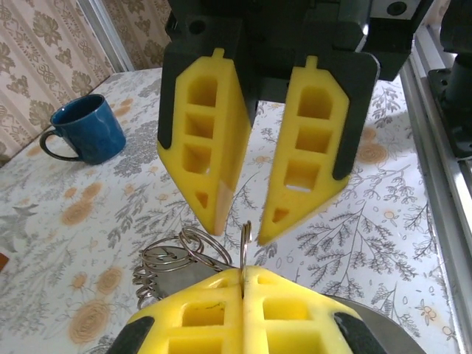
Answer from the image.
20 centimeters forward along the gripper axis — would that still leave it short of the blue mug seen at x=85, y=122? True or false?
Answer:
True.
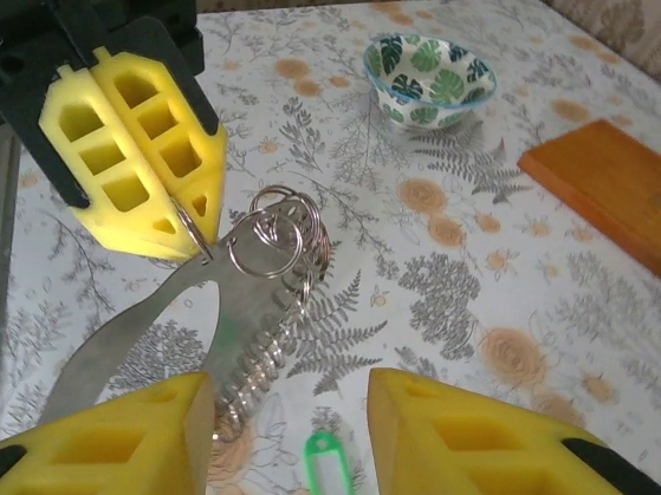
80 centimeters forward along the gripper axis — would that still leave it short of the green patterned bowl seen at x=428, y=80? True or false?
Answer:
False.
